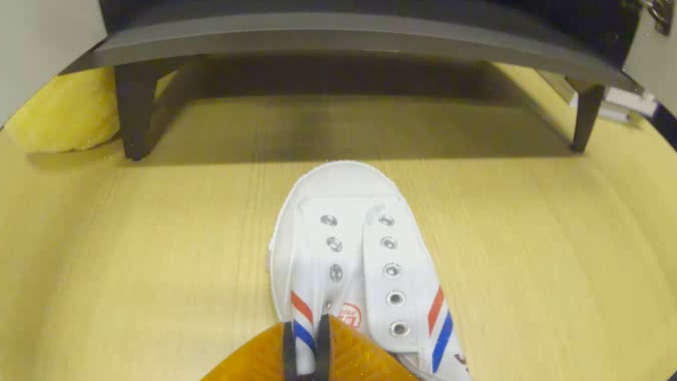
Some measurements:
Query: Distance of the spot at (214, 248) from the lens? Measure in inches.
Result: 7.5 inches
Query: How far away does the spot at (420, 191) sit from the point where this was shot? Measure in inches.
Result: 9.3 inches
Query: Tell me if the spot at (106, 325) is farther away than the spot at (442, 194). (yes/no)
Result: no
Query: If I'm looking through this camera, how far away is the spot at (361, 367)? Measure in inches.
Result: 3.8 inches
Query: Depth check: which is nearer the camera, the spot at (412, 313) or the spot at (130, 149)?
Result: the spot at (412, 313)
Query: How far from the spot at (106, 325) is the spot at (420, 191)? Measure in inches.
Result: 9.5 inches
